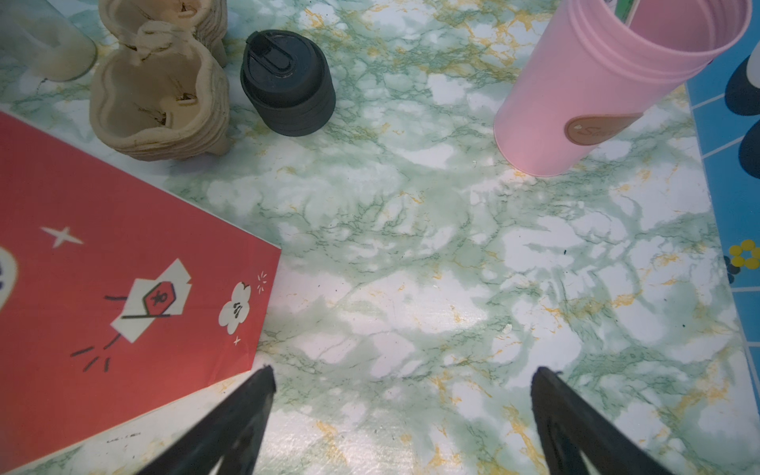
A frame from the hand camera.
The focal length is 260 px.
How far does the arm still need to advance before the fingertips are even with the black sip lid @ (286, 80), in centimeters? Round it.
23
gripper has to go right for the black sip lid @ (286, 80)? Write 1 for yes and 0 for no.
0
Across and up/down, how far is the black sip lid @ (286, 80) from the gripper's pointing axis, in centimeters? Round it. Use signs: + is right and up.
[-11, 9]
